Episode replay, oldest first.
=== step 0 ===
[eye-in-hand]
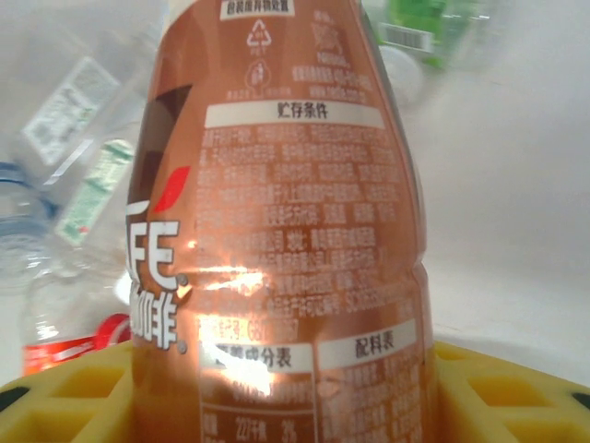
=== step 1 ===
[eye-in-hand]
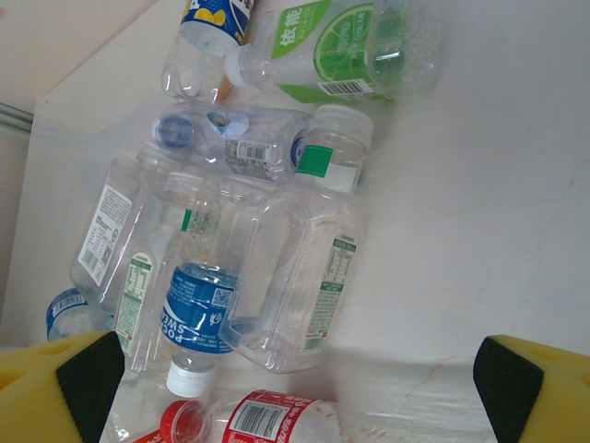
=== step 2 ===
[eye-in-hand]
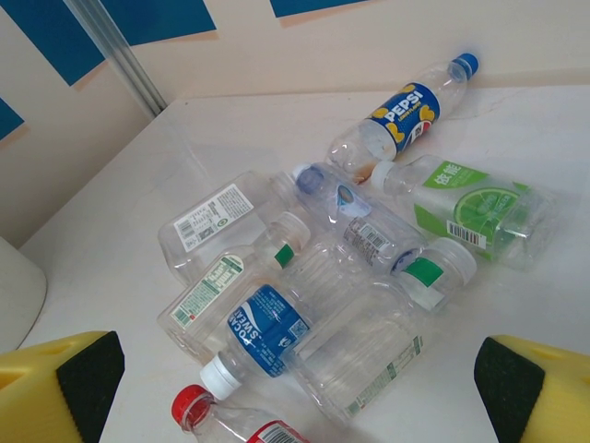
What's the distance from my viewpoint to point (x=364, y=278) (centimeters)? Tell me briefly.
29.8 centimetres or so.
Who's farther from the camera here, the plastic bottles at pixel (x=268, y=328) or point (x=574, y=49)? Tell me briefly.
point (x=574, y=49)
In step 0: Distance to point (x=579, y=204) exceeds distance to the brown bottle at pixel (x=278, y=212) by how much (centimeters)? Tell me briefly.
Just about 15.1 centimetres.
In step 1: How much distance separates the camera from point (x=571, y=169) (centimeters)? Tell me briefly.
Close to 18.4 centimetres.
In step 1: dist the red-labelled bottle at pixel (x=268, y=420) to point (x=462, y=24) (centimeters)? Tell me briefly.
I'd say 26.9 centimetres.
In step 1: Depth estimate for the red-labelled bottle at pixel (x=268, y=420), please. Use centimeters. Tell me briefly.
The depth is 20.0 centimetres.
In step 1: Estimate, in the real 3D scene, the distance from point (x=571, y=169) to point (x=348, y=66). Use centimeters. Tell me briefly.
Roughly 13.2 centimetres.
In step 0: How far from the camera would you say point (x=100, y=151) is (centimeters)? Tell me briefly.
Maybe 25.5 centimetres.
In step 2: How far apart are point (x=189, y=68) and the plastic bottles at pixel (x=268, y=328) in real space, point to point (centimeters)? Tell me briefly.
I get 60.8 centimetres.
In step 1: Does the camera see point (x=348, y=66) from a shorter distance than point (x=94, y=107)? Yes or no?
Yes.
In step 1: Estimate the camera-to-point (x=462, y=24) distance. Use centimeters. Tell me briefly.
Around 23.1 centimetres.
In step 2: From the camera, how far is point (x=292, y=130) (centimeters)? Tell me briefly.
It's roughly 55.5 centimetres from the lens.
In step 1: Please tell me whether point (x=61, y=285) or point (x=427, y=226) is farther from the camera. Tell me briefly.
I'd go with point (x=61, y=285).
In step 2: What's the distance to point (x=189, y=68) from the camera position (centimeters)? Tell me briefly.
I'd estimate 71.0 centimetres.
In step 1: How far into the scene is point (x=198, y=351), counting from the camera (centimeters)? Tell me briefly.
About 24.5 centimetres.
